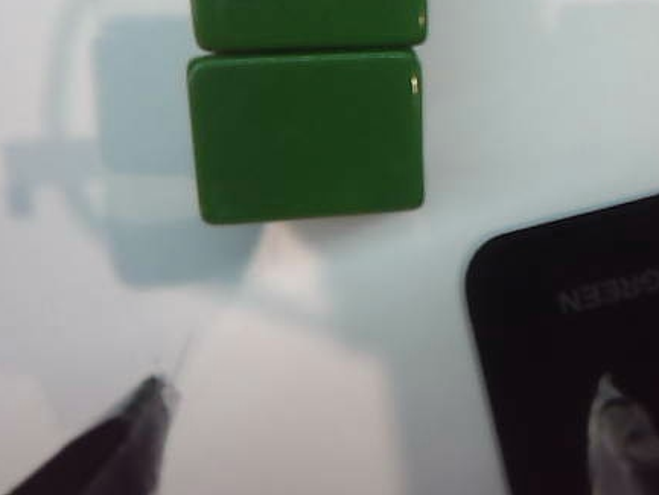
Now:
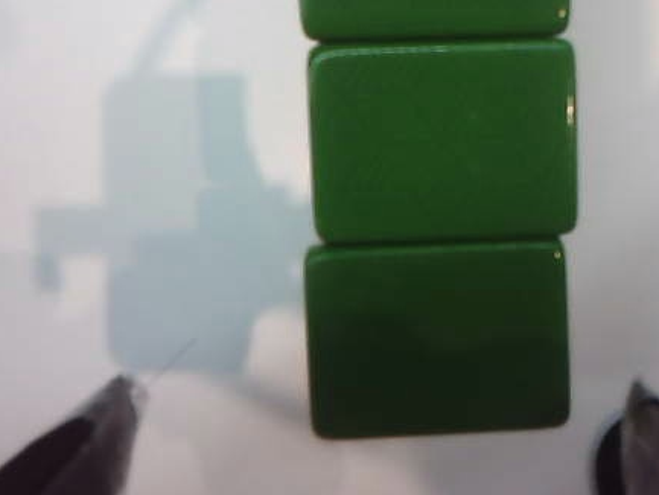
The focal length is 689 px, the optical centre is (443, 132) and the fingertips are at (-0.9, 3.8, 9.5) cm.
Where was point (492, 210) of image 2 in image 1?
[353, 23]
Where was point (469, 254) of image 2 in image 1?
[334, 61]
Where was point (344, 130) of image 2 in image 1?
out of view
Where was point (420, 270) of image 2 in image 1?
[290, 74]
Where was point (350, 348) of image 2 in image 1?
[230, 141]
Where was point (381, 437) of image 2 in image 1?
[262, 219]
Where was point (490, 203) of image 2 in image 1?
[351, 16]
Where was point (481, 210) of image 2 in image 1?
[343, 23]
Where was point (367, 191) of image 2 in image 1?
[240, 3]
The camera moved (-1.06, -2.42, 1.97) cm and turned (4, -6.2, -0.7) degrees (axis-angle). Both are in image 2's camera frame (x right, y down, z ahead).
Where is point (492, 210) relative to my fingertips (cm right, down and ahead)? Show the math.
Match in image 1: (353, 23)
Lens distortion: small
Corrected for the turn = (353, 23) rotated by (-4, 6.2, 0.7) degrees = (430, 72)
Shift in y = 72 - 210 = -138 px
Pixels from centre = 72 - 132 = -60 px
Depth = (focal length × move down - pixels from centre × move ahead) / shift = (689 × (-2.42) - (-60) × 1.97) / (-138) = (-1667.38 - (-118.2)) / (-138) = -1549.18 / (-138) = 11.2 cm
Right of the camera = (x - centre x) × depth / focal length = (492 - 443) × 11.2 / 689 = 0.8 cm
Down from the camera = (y - centre y) × depth / focal length = (210 - 132) × 11.2 / 689 = 1.3 cm
From the fingertips = (right, down, depth) - fingertips = (0.8, 1.3, 11.2) - (-0.9, 3.8, 9.5) = (1.7, -2.5, 1.7) cm
Between the fingers? no
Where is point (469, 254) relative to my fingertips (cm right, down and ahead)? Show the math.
Match in image 1: (334, 61)
Lens distortion: small
Corrected for the turn = (334, 61) rotated by (-4, 6.2, 0.7) degrees = (410, 109)
Shift in y = 109 - 254 = -145 px
Pixels from centre = 109 - 132 = -23 px
Depth = (focal length × move down - pixels from centre × move ahead) / shift = (689 × (-2.42) - (-23) × 1.97) / (-145) = (-1667.38 - (-45.31)) / (-145) = -1622.07 / (-145) = 11.2 cm
Right of the camera = (x - centre x) × depth / focal length = (469 - 443) × 11.2 / 689 = 0.4 cm
Down from the camera = (y - centre y) × depth / focal length = (254 - 132) × 11.2 / 689 = 2.0 cm
From the fingertips = (right, down, depth) - fingertips = (0.4, 2.0, 11.2) - (-0.9, 3.8, 9.5) = (1.3, -1.8, 1.7) cm
Between the fingers? no
